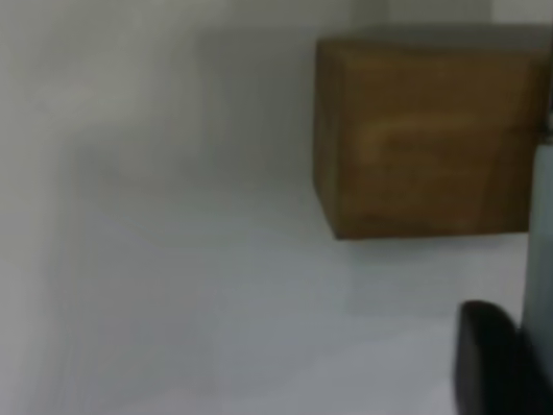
What's the camera's distance to the spot at pixel (295,67) (inches)? 5.5 inches.
How far are the spot at pixel (360,114) and the spot at pixel (549,354) from each other (inches)? Best guess: 2.0 inches.
Please report how much more distance separates the camera from the spot at pixel (258,219) than from the spot at pixel (549,354). In inches, please. Just about 1.8 inches.
Depth to the spot at pixel (354,209), please. In inches, please. The spot at pixel (354,209) sits about 4.6 inches away.
The spot at pixel (201,171) — depth (inches)? Roughly 5.7 inches from the viewpoint.
the depth at the spot at pixel (43,338) (inches)? Maybe 6.2 inches.
how far away is the spot at pixel (360,114) from the camera in this shot
In inches, please. Depth: 4.4 inches.
Judging from the image, how far is the spot at pixel (201,171) from the spot at pixel (43,338) (inches)? The distance is about 2.2 inches.
